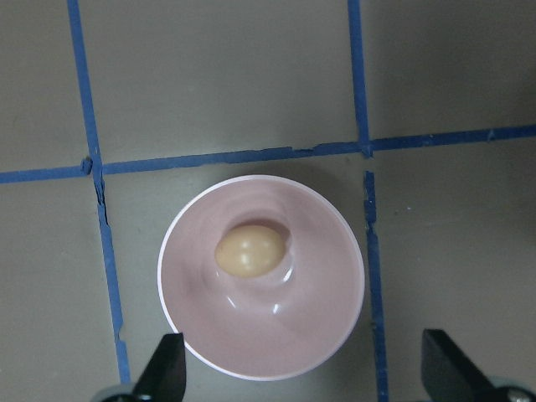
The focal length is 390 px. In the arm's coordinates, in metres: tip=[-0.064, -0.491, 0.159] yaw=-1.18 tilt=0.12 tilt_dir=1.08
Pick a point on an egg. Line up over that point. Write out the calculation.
Egg: at (249, 251)
Spot straight below the gripper: (302, 264)
Gap right in the picture ≈ -0.042 m
Gap up in the picture ≈ 0.016 m
Picture right, in the arm's axes = (cos(yaw), sin(yaw)) = (cos(-1.18), sin(-1.18)) = (0.381, -0.925)
Picture up, in the arm's axes = (-sin(yaw), cos(yaw)) = (0.925, 0.381)
Move = gap right × picture right + gap up × picture up = -0.042 × (0.381, -0.925) + 0.016 × (0.925, 0.381) = (-0.001, 0.045) m
Goal = tip + move = (-0.064, -0.491) + (-0.001, 0.045) = (-0.065, -0.446) m
Distance to move = √((-0.001)² + 0.045²) = 0.045 m
Lined up before the move (within 0.02 m)? 0.045 ≥ 0.02, so no
